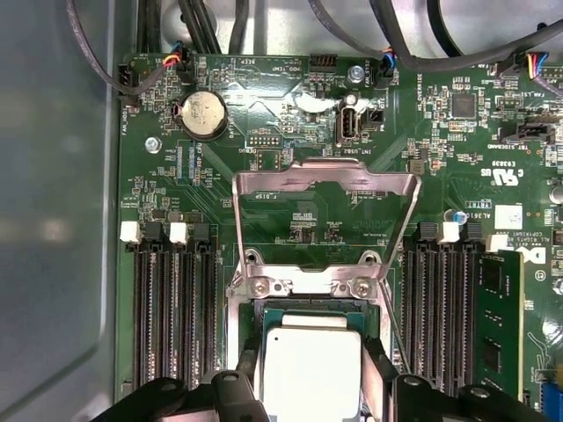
| depth of the spot at (326, 390) | 5.9 inches |
| point-to-point distance the spot at (296, 200)–the spot at (326, 390) | 3.3 inches |
| range to the spot at (562, 142) | 6.5 inches |
